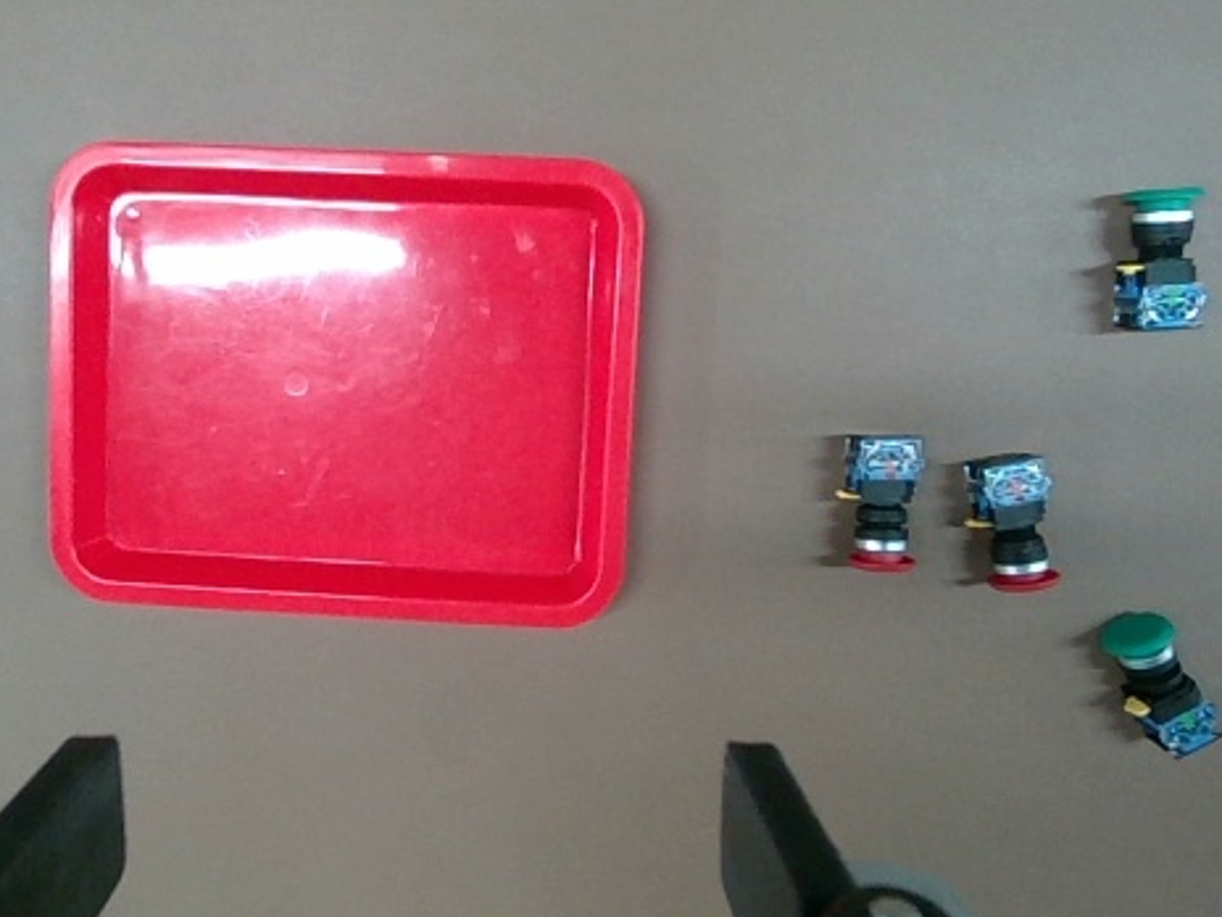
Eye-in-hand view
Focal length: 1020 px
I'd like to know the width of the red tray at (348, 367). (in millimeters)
332 millimeters
